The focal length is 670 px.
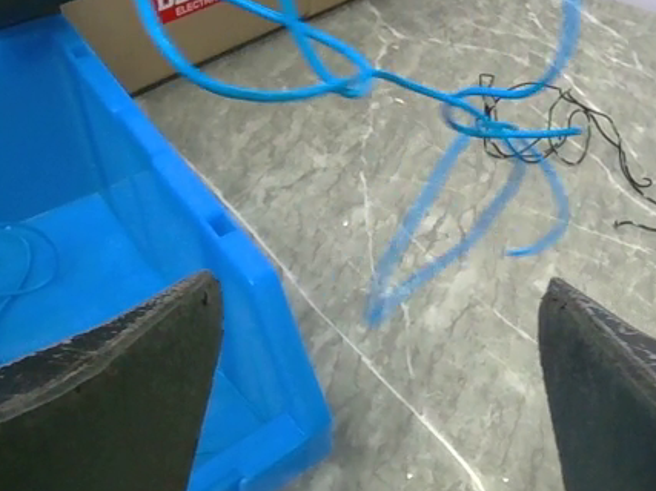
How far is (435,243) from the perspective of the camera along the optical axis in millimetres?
395

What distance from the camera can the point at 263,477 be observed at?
25.7 cm

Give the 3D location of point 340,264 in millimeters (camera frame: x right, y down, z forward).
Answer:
(8, 11, 384)

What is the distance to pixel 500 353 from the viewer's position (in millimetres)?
345

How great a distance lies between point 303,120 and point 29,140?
0.175m

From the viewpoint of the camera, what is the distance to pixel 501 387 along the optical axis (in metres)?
0.333

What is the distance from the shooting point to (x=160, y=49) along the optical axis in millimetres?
465

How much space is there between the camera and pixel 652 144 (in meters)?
0.457

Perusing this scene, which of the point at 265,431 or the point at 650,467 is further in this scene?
the point at 265,431

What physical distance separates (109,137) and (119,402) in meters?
0.245

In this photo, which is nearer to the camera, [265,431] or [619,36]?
[265,431]

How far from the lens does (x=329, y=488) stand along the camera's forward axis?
0.302 m

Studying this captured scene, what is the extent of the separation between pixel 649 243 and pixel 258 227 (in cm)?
24.1

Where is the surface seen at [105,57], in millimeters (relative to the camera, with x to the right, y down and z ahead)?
(-140, -120, 434)

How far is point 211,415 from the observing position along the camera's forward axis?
32.1 cm

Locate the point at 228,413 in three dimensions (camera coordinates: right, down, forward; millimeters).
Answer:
(-45, 78, 321)

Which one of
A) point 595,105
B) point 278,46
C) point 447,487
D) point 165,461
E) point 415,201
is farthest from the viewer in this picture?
point 278,46

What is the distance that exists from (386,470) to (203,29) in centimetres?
32.5

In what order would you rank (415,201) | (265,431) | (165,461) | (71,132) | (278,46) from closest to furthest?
(165,461) < (265,431) < (71,132) < (415,201) < (278,46)

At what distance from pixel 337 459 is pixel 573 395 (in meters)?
0.212

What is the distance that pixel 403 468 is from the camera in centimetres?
30.7

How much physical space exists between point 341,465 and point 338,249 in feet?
0.421
